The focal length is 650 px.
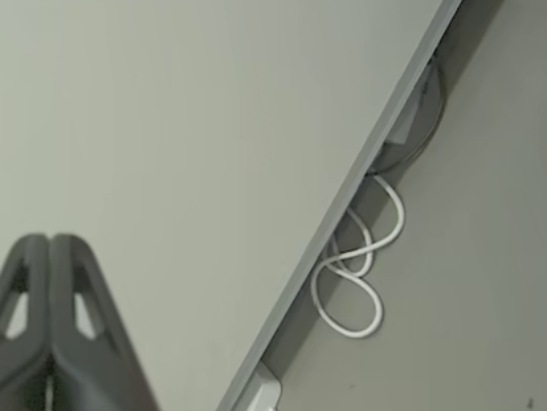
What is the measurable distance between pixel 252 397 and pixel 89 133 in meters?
0.490

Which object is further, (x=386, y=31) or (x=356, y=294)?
(x=356, y=294)

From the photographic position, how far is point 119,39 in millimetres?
688

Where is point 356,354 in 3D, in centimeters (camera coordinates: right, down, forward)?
(9.8, 18.7, 88.2)

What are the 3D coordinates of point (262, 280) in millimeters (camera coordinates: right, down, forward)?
(-16, 99, 893)

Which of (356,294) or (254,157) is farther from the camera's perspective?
(356,294)

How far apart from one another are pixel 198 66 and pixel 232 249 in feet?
0.806

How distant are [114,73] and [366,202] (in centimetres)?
40.5

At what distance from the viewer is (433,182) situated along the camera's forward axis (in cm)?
85.2

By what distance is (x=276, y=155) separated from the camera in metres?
0.813

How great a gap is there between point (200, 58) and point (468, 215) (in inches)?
13.08

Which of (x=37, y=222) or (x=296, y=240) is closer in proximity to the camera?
(x=37, y=222)

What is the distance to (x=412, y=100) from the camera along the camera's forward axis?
2.841 ft

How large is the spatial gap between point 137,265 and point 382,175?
13.49 inches

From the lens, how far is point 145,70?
714 millimetres

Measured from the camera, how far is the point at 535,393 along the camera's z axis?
0.665m

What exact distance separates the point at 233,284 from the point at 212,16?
0.350 m

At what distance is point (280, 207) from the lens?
0.849 m

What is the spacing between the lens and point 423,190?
2.832 ft

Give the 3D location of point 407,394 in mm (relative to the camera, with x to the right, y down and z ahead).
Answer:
(141, 210, 793)

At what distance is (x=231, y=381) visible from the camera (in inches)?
37.89
